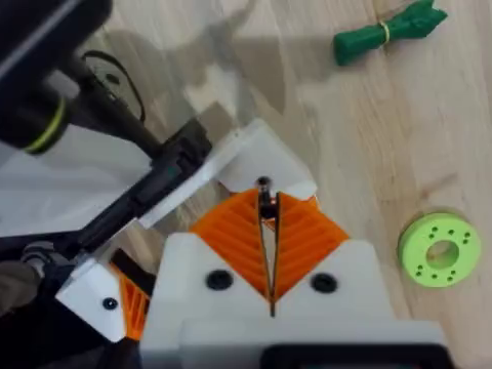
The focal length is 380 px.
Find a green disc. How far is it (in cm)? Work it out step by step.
Pixel: (439, 247)
Opposite edges: (404, 267), (475, 231)
Size in the image = sqrt((475 - 404)^2 + (267 - 231)^2) = 80 px
Physical size ≈ 8.5 cm
Depth = focal length * physical size / size in the image = 380 * 8.5 / 80 = 40.4 cm
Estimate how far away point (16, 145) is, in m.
0.10
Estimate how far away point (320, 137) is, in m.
0.39
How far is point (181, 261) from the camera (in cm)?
14.5
